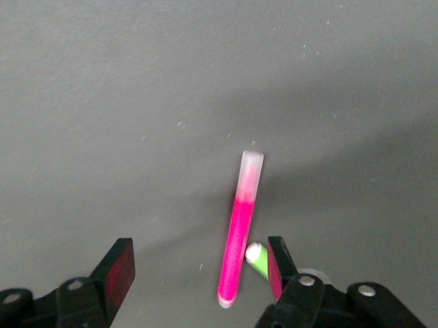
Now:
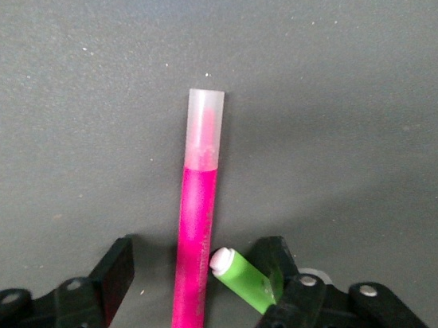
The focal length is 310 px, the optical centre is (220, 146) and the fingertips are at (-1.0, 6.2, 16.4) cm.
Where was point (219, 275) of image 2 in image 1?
[250, 262]
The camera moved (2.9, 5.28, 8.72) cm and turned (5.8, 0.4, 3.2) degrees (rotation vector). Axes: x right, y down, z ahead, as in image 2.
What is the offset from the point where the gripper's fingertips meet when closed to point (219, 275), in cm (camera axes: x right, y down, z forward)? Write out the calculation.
In image 1: (250, 262)
Lens distortion: small
Without the rotation = (250, 262) rotated by (-5.8, -0.4, -3.2) degrees = (257, 297)
Parallax in x = 257 - 219 = 38 px
Pixels from centre = 257 - 220 = 37 px
Depth = (focal length * move right - pixels from centre * move ahead) / parallax = (310 * 2.9 - 37 * 8.72) / 38 = (899 - 322.64) / 38 = 576.36 / 38 = 15.2 cm
Right of the camera = (x - centre x) * depth / focal length = (219 - 220) * 15.2 / 310 = 0.0 cm
Down from the camera = (y - centre y) * depth / focal length = (275 - 146) * 15.2 / 310 = 6.3 cm
Offset = (right, down, depth) - fingertips = (0.0, 6.3, 15.2) - (-1.0, 6.2, 16.4) = (1.0, 0.1, -1.2) cm
Between the fingers? yes
